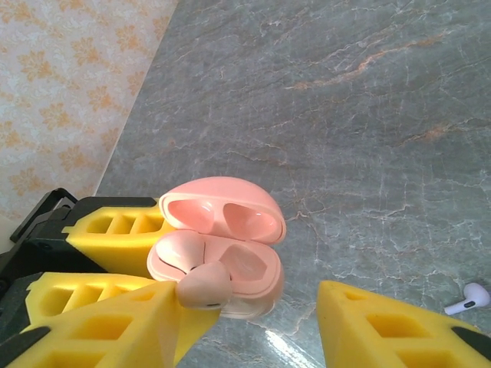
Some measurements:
(1) Quick one: gripper-relative move to the glossy salmon-pink earbud at 181,248, all three components?
Options: right by 2.3 cm, up by 0.9 cm, forward by 1.1 cm | left by 2.3 cm, up by 0.9 cm, forward by 1.1 cm
Solution: left by 2.3 cm, up by 0.9 cm, forward by 1.1 cm
